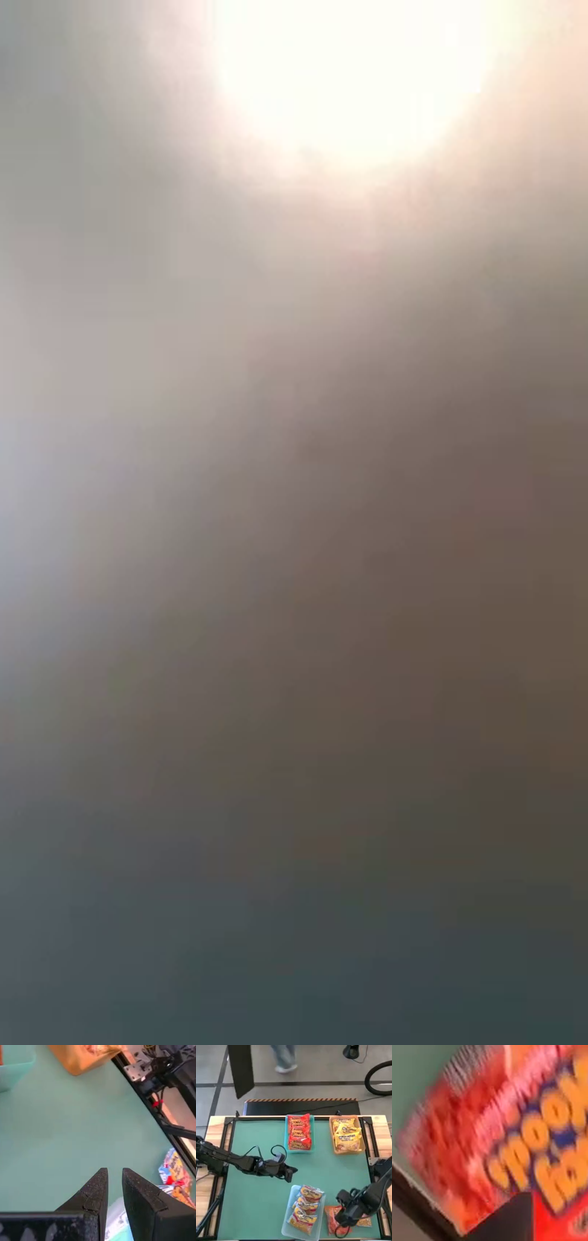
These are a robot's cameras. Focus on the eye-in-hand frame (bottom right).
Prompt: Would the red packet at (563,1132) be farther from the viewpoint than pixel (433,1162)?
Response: No

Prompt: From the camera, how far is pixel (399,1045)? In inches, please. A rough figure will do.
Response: 10 inches

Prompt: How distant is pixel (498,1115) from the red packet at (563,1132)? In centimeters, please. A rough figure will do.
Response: 3 centimeters

